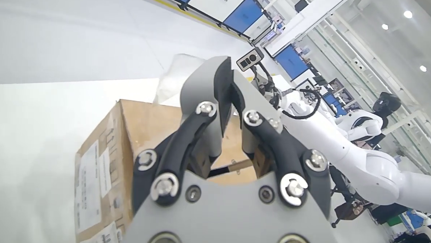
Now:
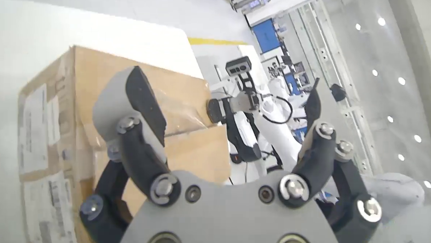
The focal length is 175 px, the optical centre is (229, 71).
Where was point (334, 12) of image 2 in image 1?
[354, 20]
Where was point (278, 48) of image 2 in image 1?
[307, 70]
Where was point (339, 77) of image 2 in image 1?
[385, 84]
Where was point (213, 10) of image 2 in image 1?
[233, 52]
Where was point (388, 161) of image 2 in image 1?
out of view
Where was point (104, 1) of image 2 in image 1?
[138, 68]
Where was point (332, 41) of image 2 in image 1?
[363, 49]
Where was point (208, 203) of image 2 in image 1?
on the gripper
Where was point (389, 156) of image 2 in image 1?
out of view
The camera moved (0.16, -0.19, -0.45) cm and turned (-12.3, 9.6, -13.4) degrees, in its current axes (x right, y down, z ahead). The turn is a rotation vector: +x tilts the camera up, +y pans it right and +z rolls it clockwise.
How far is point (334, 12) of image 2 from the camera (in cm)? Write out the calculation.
Match in image 1: (354, 20)
Lens distortion: small
Corrected for the turn = (354, 20) rotated by (12.3, -9.6, 13.4) degrees = (333, 11)
Parallax in x = 333 - 334 = -1 px, too small to triangulate
Depth ≈ 728.9 cm
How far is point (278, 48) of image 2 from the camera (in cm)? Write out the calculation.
Match in image 1: (307, 70)
Lens distortion: small
Corrected for the turn = (307, 70) rotated by (12.3, -9.6, 13.4) degrees = (277, 47)
Parallax in x = 277 - 278 = -1 px, too small to triangulate
Depth ≈ 814.8 cm
